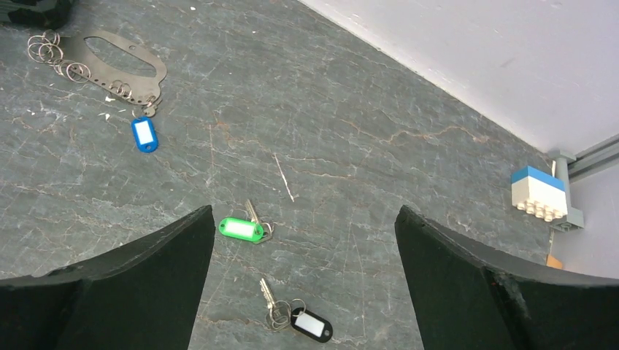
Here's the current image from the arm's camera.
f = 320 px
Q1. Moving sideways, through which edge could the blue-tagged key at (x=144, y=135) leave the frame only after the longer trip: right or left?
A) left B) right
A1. B)

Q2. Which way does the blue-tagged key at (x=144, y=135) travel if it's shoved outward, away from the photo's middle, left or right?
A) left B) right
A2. A)

